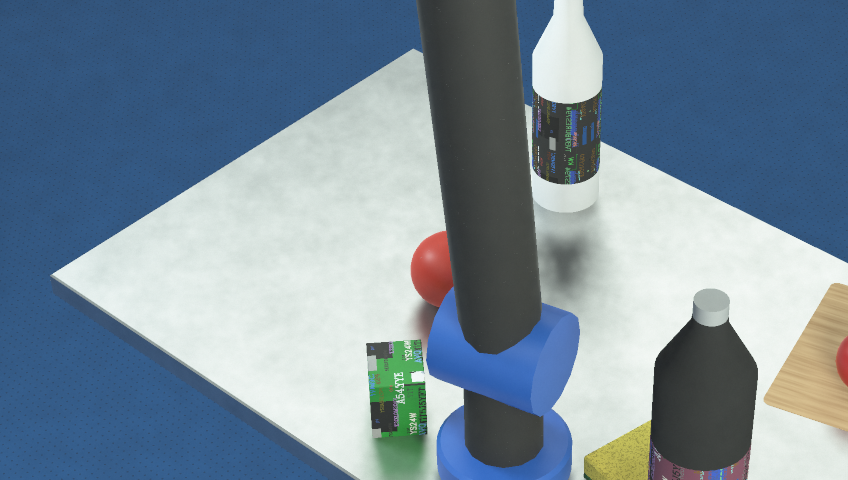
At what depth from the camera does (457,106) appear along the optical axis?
1.587 metres

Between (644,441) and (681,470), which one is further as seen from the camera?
(644,441)

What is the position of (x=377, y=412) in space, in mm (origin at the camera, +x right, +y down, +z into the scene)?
(-45, 169, 1959)

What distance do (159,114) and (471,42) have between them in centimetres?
250.7

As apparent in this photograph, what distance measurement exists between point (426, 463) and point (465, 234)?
34.1 centimetres

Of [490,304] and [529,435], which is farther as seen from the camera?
[529,435]

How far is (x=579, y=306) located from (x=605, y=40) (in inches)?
81.68

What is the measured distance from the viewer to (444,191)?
66.26 inches

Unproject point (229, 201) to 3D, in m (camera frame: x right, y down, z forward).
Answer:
(-0.222, -0.044, 2.285)

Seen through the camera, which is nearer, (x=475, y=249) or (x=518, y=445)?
(x=475, y=249)

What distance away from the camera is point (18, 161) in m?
3.870

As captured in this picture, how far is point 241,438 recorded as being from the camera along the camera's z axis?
3.263 metres

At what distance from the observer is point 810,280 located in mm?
2147

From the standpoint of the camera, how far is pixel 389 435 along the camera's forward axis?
198.0cm

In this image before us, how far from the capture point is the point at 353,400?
202.5cm

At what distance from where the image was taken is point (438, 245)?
2.091 metres

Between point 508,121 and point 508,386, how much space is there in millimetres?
300
